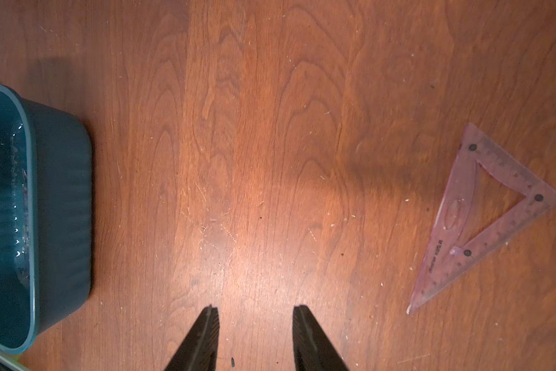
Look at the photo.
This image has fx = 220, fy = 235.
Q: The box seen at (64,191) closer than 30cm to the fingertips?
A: Yep.
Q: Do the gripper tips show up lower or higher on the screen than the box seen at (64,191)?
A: Lower.
